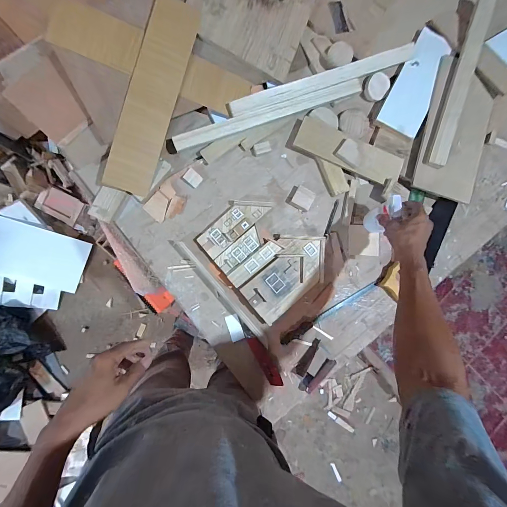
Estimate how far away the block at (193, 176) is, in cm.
64.5
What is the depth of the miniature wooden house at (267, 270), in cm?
63.4
